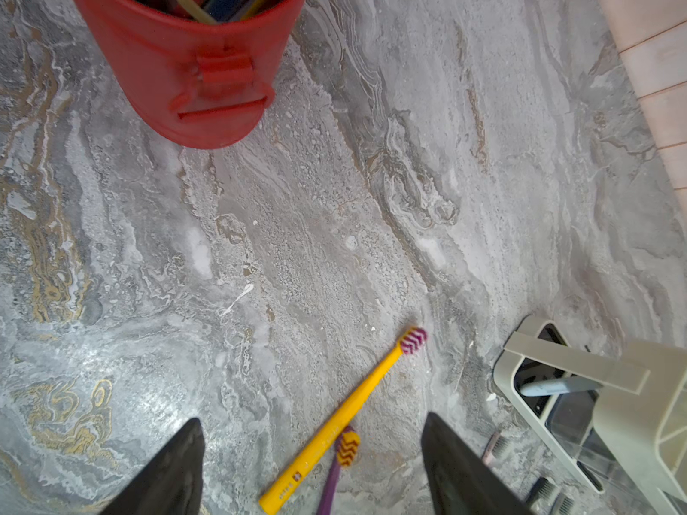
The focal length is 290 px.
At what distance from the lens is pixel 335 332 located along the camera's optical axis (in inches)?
8.98

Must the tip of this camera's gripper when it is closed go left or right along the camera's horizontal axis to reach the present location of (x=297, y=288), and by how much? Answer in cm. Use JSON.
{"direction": "left", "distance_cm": 2.5}

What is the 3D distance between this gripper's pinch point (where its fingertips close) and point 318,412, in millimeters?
145

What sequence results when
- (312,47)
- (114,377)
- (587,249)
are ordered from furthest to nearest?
1. (587,249)
2. (312,47)
3. (114,377)

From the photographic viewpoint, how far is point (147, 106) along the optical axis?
137 mm

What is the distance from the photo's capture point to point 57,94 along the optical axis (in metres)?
0.148

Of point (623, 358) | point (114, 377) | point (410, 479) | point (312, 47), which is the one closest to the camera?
point (114, 377)

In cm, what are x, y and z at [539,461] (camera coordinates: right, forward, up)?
(21.5, 34.1, -21.2)

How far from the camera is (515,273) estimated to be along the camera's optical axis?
0.310 m

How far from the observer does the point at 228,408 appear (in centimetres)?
19.5

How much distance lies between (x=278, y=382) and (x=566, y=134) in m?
0.369

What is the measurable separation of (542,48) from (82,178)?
0.406m

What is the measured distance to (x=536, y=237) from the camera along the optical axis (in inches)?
12.60

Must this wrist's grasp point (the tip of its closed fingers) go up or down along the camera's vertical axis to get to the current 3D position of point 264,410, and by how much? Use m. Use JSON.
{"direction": "down", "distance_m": 0.054}

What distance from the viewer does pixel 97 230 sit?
158mm

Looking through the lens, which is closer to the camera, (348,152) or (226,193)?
(226,193)

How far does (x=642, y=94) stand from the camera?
407 mm

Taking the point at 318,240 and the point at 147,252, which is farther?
the point at 318,240

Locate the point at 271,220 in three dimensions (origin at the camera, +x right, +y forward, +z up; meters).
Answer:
(-0.053, 0.203, 0.024)

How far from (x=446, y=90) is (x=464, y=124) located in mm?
32

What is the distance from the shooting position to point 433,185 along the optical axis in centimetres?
26.1

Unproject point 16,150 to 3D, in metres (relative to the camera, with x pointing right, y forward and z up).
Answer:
(-0.180, 0.140, 0.055)

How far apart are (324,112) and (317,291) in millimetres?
125

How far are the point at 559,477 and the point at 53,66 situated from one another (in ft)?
1.879

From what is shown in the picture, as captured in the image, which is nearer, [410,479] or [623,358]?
[623,358]

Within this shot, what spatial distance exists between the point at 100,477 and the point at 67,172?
0.580 ft

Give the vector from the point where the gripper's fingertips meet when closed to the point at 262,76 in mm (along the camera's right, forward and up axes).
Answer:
(-24, 28, 125)
